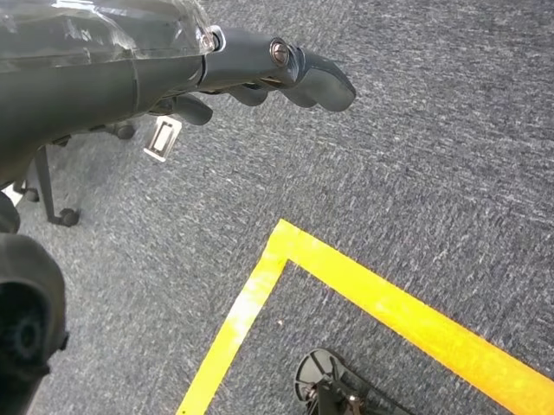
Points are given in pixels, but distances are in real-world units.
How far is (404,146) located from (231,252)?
0.382 meters

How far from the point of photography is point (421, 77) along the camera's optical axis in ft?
2.023

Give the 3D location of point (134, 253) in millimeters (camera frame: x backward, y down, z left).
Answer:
(-945, 120, 370)

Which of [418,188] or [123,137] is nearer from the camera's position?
[418,188]

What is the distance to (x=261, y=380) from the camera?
656 millimetres

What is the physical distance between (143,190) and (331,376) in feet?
2.221

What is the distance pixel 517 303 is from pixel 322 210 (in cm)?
30.6

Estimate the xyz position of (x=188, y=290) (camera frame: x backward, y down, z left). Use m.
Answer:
(-0.806, 0.183, 0.195)

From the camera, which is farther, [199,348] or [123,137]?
[123,137]

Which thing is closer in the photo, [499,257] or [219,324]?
[499,257]

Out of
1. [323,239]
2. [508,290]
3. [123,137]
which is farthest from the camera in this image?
[123,137]

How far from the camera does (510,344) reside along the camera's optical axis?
18.83 inches

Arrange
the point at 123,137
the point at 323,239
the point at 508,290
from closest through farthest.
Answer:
the point at 508,290, the point at 323,239, the point at 123,137

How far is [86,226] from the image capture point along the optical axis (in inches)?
43.80

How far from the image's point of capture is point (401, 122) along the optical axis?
0.621m

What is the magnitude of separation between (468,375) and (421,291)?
116mm

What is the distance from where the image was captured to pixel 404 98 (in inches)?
24.65

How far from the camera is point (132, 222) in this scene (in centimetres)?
97.9

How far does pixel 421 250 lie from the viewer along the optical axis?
0.559m

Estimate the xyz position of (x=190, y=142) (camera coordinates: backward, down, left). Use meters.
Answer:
(-0.914, -0.163, 0.215)

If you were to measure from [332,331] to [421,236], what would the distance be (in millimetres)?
203

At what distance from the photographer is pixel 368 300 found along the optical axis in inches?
23.05

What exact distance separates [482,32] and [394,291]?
414mm
